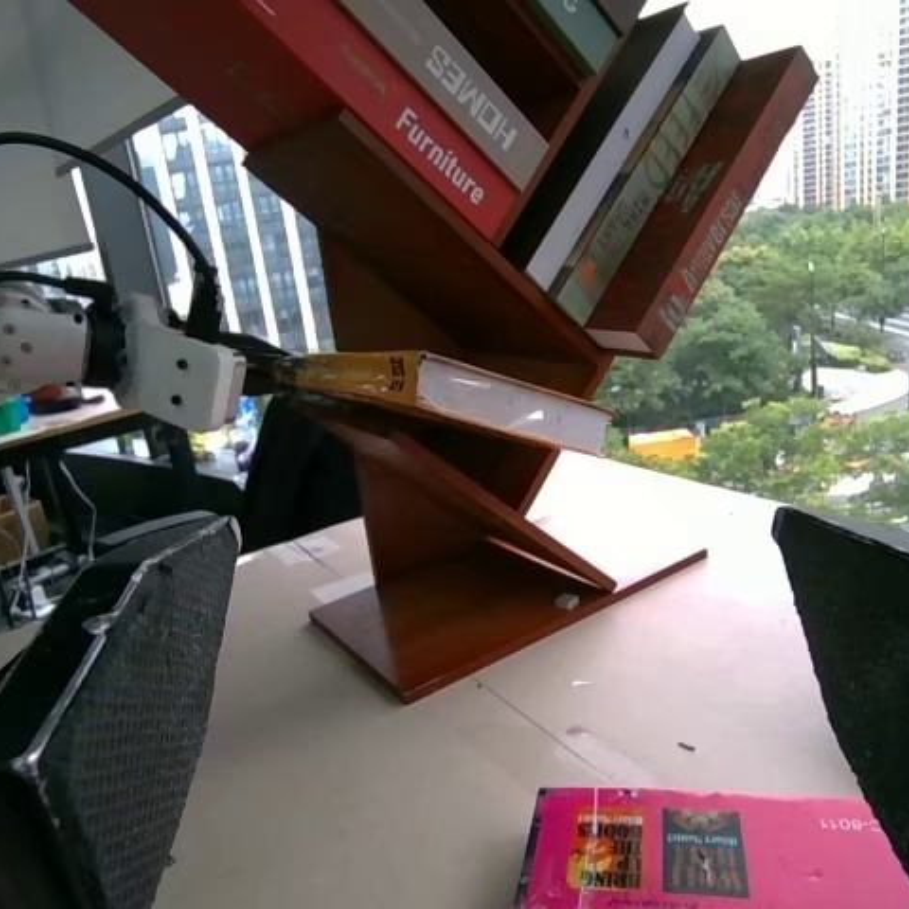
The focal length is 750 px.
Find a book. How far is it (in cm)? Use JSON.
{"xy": [644, 303], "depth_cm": 42.7}
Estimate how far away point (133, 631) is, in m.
0.07
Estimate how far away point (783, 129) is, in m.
0.45
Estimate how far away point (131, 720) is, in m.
0.07
